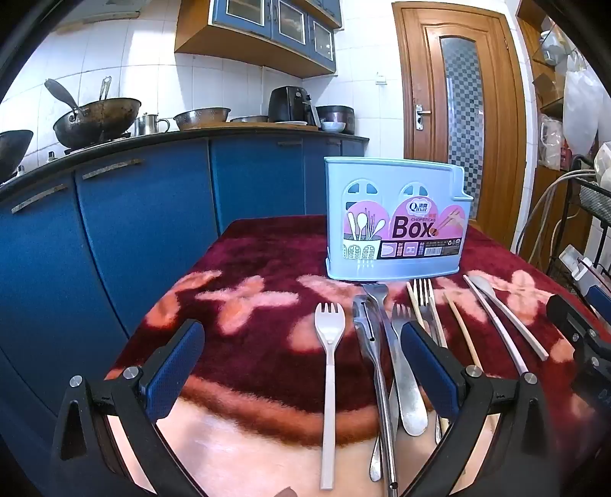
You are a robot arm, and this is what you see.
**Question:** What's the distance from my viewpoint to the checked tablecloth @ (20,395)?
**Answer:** I don't see the checked tablecloth anywhere in the frame.

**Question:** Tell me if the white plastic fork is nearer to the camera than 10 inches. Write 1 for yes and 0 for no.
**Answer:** 1

